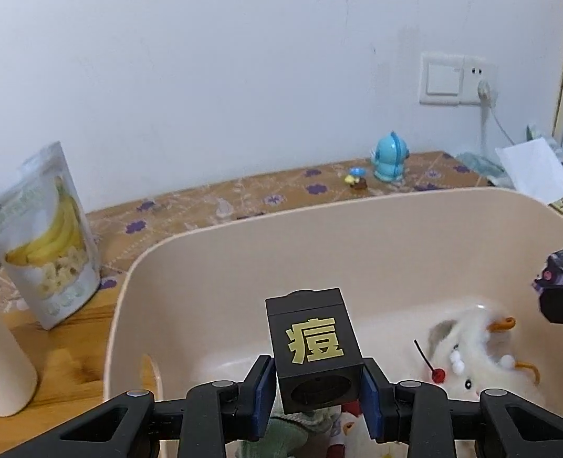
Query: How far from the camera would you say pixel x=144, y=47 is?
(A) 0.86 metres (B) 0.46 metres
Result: (B) 0.46 metres
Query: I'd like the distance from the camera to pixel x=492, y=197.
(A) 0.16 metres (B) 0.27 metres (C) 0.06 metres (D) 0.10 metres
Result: (B) 0.27 metres
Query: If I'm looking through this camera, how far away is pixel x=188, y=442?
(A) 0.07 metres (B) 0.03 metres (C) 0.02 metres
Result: (A) 0.07 metres
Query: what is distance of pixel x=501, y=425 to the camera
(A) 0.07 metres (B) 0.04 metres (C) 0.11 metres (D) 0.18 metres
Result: (A) 0.07 metres
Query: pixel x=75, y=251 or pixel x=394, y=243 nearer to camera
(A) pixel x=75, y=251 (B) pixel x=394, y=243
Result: (B) pixel x=394, y=243
